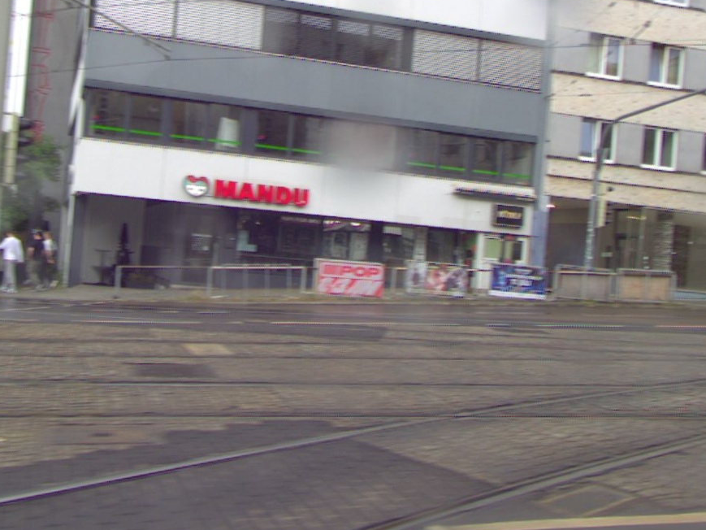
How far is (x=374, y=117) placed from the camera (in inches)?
1022

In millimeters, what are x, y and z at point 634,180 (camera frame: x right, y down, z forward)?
(9473, -2822, 29657)

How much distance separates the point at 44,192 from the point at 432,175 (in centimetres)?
1387

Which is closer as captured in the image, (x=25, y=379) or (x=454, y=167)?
(x=25, y=379)

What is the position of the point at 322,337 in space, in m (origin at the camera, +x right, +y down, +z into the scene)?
(-0.47, 1.01, 11.72)

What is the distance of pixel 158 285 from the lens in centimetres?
2375

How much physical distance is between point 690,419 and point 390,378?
104 inches

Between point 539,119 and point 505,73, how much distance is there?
1.86m

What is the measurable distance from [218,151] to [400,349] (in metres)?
14.6

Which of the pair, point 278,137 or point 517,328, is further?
point 278,137

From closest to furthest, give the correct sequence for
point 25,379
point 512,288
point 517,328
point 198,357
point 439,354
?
point 25,379, point 198,357, point 439,354, point 517,328, point 512,288

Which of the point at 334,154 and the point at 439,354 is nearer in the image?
the point at 439,354

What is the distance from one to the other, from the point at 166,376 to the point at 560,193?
24300 mm

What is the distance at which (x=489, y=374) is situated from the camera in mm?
9184

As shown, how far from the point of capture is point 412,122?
1043 inches

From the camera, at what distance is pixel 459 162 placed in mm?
27228

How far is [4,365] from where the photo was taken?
25.8 feet

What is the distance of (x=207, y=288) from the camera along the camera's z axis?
21644 millimetres

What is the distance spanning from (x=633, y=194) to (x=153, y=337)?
75.1 ft

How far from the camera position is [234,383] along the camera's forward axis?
7655mm

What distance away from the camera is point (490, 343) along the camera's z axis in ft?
39.0

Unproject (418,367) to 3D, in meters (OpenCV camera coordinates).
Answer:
(0.71, 1.11, 9.45)

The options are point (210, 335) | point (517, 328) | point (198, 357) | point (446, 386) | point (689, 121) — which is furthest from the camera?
point (689, 121)
